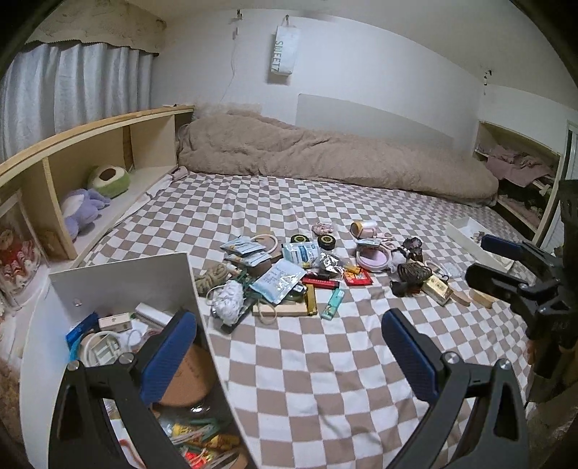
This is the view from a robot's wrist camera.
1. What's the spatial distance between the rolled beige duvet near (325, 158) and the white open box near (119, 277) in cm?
95.7 cm
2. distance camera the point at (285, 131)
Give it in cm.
97.0 cm
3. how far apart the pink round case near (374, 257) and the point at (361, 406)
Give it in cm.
37.8 cm
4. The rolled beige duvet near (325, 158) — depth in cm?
97.9 cm
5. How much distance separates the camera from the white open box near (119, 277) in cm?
26.7 cm
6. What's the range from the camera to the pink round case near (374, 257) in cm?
54.0 cm
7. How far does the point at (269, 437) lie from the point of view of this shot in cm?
20.2 cm
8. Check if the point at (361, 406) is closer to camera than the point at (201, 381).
nope
